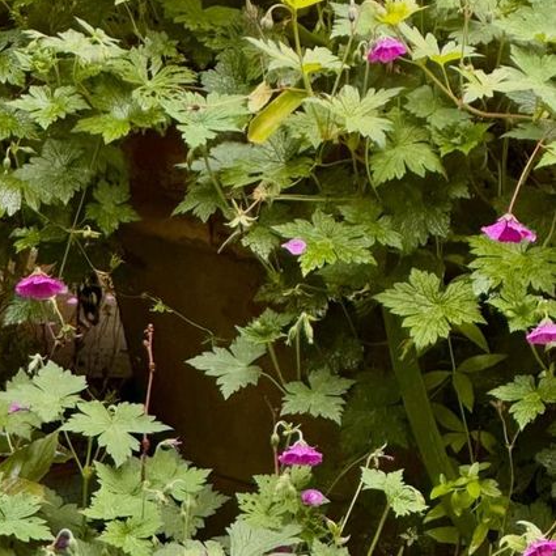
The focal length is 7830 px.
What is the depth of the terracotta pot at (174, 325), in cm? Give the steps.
Endpoints: (156, 133), (232, 493)
Physical span ≈ 31.7 cm
Apparent span = sqrt((232 - 156)^2 + (493 - 133)^2) = 368 px
Depth = focal length * physical span / apparent span = 7830 * 31.7 / 368 = 674.5 cm
